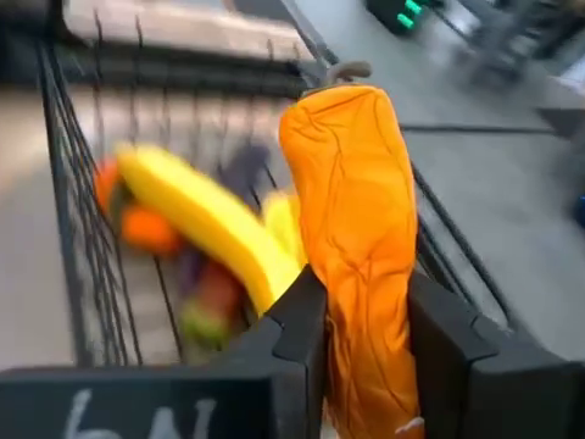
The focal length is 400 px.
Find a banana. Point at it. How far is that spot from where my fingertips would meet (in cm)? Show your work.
Where the fingertips would meet: pixel (363, 285), depth ~ 10.9 cm
Banana: pixel (202, 211), depth ~ 26.5 cm
Ahead = object depth - fingertip depth = 26.5 - 10.9 = 15.6 cm
Right of the fingertips ~ -9.2 cm
Down from the fingertips ~ -2.3 cm
Straight-line distance = sqrt(ahead**2 + right**2 + down**2) = sqrt(15.6**2 + (-9.2)**2 + (-2.3)**2) = 18.3 cm
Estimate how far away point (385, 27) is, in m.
3.112
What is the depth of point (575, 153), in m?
2.680
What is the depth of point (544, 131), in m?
2.951
